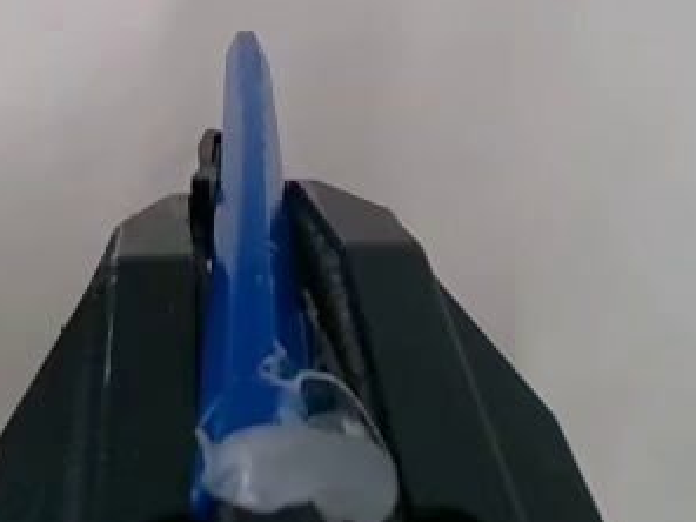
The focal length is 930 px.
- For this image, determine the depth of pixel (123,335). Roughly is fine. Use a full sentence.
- In camera coordinates, pixel (123,335) has a depth of 0.07 meters.
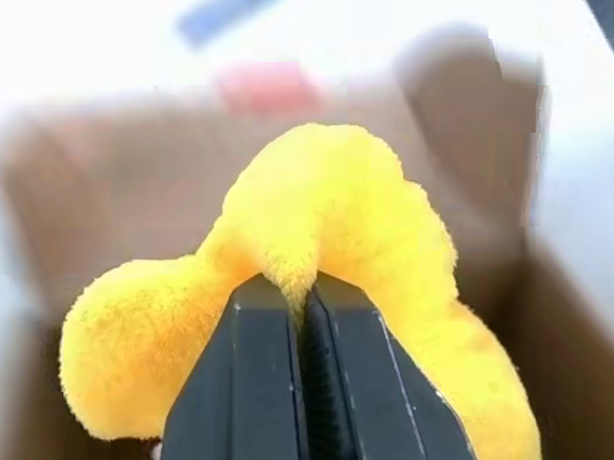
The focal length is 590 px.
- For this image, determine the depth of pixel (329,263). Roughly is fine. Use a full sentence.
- In camera coordinates, pixel (329,263) has a depth of 0.10 meters.
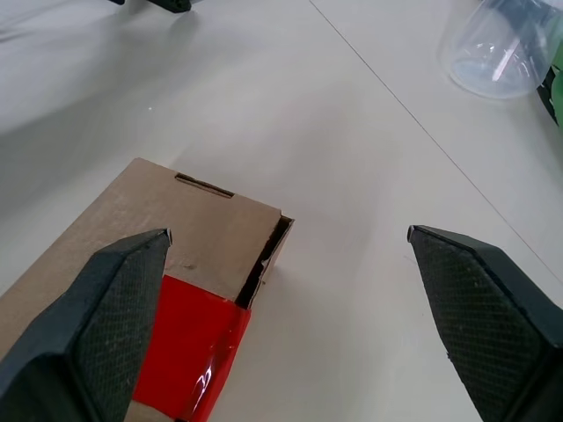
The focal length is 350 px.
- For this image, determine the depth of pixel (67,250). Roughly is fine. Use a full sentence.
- In camera coordinates, pixel (67,250) has a depth of 0.15 meters.
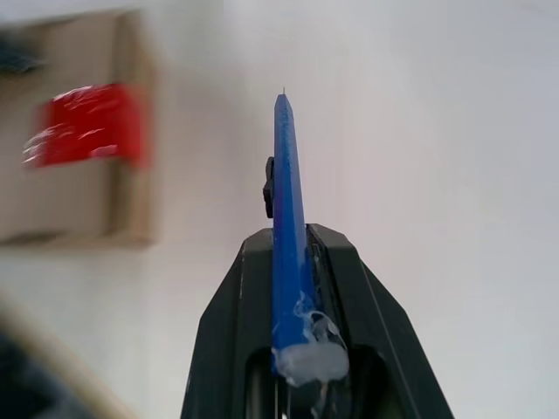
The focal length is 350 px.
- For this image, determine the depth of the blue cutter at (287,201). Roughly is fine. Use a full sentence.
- In camera coordinates, the blue cutter at (287,201) has a depth of 0.08 meters.
